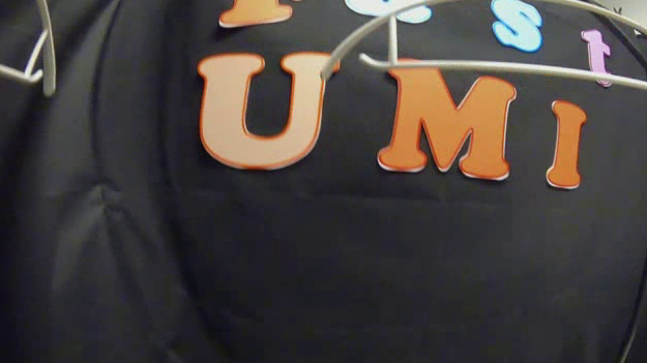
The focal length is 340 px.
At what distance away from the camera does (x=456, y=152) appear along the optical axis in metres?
0.702

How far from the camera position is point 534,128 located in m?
0.674

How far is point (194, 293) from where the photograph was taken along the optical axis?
2.536 feet

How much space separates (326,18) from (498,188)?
2.047 ft

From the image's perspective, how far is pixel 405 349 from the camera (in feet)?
2.409

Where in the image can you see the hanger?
[33,57]

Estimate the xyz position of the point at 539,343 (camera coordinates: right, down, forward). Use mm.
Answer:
(591, 496, 664)

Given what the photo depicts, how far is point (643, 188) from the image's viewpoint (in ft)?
2.052

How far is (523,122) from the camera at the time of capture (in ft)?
2.219

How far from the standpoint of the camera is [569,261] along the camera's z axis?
659mm

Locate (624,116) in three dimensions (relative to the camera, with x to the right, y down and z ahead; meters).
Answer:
(0.823, -0.268, 0.635)

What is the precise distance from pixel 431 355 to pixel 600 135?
830 millimetres

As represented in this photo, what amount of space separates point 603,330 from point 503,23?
3.524 ft

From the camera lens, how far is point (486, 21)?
2.316 ft

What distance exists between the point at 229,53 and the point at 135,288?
670 millimetres
